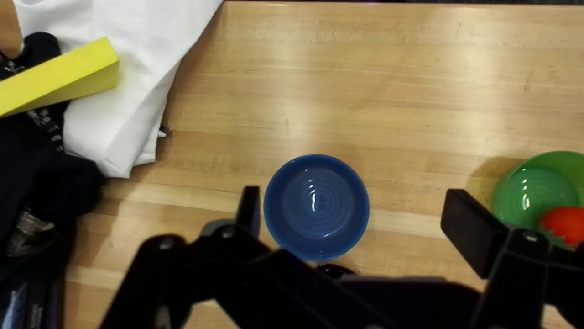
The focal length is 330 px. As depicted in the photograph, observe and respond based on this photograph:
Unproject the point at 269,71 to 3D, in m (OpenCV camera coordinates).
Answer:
(-0.030, -0.125, 0.449)

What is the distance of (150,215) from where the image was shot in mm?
484

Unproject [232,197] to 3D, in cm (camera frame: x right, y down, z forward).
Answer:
(-8.3, 4.5, 46.2)

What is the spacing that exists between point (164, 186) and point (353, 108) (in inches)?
11.27

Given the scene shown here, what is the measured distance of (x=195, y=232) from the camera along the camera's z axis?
18.59 inches

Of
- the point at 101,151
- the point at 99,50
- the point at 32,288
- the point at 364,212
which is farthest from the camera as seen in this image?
the point at 32,288

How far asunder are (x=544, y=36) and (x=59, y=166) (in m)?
0.616

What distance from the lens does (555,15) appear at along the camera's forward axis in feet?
1.285

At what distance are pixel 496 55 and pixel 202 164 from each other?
15.71 inches

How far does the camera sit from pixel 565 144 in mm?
393

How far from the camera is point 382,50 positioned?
0.424 metres

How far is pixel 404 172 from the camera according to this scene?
423mm

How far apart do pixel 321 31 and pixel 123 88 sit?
0.909ft

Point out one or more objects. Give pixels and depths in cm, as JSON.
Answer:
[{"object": "blue bowl", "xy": [315, 207], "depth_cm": 42.1}, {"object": "yellow block", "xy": [59, 76], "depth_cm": 41.7}, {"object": "strawberry", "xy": [564, 223], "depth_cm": 35.5}, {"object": "white cloth", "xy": [123, 82], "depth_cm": 45.7}]

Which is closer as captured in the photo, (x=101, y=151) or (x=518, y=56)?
(x=518, y=56)

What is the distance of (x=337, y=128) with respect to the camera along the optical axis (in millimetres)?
436

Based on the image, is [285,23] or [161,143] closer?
[285,23]

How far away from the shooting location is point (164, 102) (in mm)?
459
